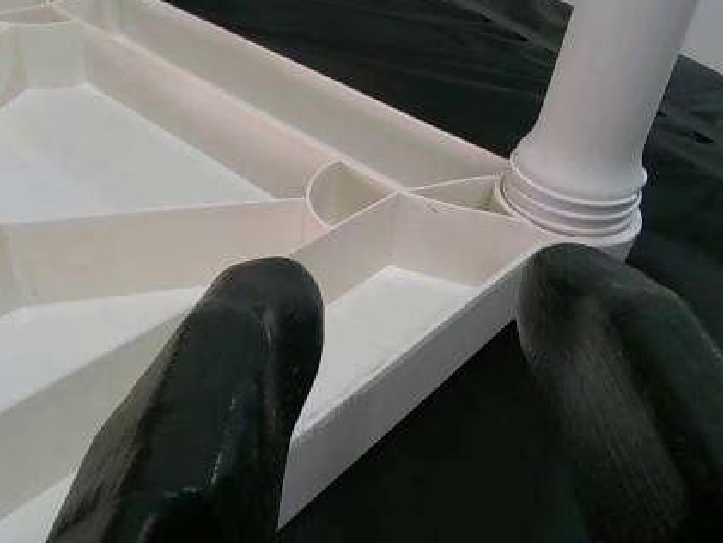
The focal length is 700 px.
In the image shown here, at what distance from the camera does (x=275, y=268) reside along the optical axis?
0.094m

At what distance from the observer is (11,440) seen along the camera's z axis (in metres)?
0.155

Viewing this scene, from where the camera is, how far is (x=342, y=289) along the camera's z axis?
234 millimetres

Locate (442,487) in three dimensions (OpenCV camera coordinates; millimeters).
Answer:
(20, 55, 181)

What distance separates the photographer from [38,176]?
0.870ft

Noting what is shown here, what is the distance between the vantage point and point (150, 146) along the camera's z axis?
0.971ft

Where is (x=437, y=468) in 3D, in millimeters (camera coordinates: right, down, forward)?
(20, 51, 186)

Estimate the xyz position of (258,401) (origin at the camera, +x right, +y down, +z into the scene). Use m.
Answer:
(-0.010, 0.012, 0.067)

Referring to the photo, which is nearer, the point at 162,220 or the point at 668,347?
the point at 668,347

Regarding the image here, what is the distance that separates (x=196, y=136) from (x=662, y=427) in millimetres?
264

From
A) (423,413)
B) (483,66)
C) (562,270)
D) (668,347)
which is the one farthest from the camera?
(483,66)

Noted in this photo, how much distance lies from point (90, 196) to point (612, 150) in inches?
7.28

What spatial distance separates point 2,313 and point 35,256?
0.062 feet

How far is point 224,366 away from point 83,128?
267 millimetres

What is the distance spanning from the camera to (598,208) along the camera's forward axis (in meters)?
0.236

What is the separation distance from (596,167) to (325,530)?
14.5 centimetres

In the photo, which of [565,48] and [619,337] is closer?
[619,337]

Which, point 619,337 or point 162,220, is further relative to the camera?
point 162,220

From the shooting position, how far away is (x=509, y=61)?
460mm

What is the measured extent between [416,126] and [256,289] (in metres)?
0.192

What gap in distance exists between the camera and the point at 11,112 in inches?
12.11

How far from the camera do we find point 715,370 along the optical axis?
65 millimetres

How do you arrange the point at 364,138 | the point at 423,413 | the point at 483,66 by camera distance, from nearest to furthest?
the point at 423,413
the point at 364,138
the point at 483,66
